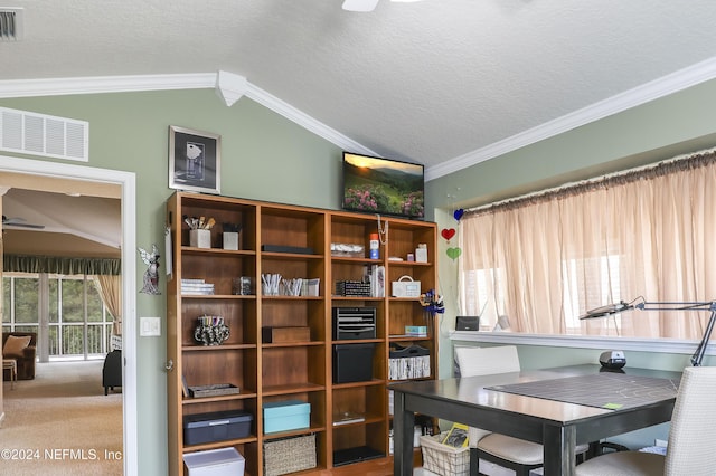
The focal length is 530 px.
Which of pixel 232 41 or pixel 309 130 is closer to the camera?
pixel 232 41

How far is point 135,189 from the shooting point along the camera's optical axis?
3568 mm

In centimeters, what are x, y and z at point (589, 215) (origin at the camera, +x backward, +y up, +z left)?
(-379, 17, -167)

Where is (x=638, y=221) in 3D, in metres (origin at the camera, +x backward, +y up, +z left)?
(-3.48, 0.11, -1.86)

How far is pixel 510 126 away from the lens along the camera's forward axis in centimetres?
375

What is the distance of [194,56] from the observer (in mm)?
3438

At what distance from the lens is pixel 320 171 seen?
4355 millimetres

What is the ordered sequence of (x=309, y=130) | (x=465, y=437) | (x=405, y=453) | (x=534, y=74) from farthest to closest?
1. (x=309, y=130)
2. (x=465, y=437)
3. (x=534, y=74)
4. (x=405, y=453)

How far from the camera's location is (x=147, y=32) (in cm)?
299

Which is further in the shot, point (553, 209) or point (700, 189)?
point (553, 209)

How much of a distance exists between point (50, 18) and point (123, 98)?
0.95 meters

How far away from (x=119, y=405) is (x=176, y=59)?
5227mm

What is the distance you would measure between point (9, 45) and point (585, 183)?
368cm

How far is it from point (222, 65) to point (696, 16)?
2802mm

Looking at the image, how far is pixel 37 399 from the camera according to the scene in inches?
292

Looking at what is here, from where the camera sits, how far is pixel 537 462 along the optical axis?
2.58m

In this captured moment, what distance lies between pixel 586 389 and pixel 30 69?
352cm

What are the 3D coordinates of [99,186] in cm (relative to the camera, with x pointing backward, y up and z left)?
(-411, 41, 202)

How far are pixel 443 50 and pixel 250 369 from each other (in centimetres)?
245

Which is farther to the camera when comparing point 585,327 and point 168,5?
point 585,327

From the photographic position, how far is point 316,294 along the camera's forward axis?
3.94m

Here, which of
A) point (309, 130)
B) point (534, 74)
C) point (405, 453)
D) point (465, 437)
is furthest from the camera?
point (309, 130)

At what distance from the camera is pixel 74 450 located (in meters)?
4.80
